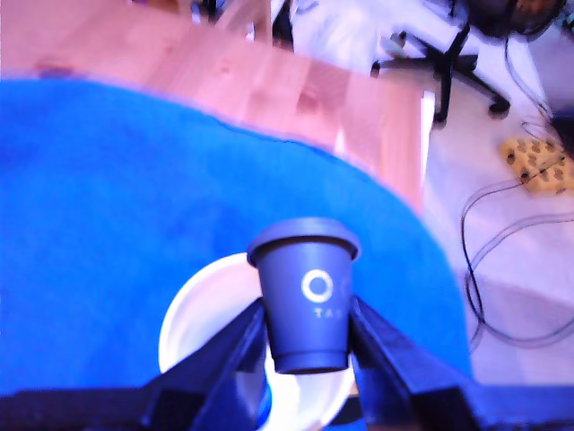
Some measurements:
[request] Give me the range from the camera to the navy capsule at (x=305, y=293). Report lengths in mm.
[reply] 108 millimeters
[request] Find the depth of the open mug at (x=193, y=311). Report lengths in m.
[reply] 0.174 meters
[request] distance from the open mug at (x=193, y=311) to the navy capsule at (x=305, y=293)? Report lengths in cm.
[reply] 8.3 centimeters
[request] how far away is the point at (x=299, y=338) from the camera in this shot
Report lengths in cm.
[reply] 10.6 centimeters
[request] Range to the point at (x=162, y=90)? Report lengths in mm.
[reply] 371 millimeters
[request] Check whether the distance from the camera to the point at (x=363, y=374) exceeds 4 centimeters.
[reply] yes
